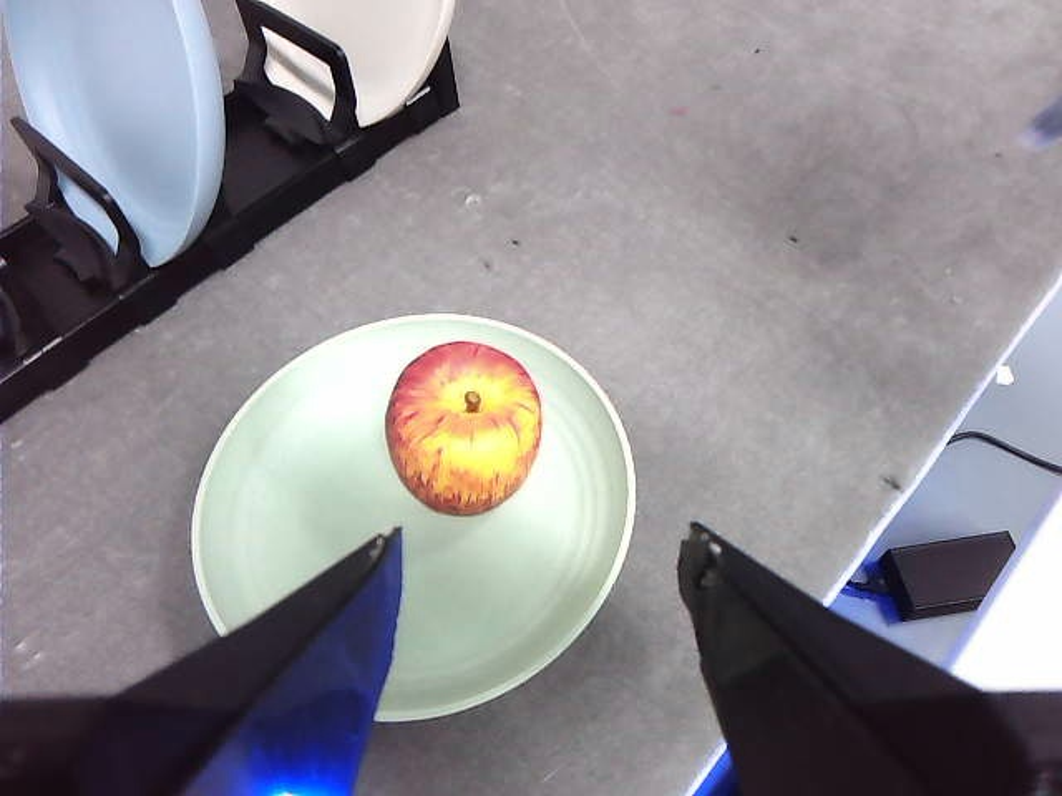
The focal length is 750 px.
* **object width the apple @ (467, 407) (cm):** 7
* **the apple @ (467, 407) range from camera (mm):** 320
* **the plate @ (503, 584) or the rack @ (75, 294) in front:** plate
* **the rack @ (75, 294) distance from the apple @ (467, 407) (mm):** 272
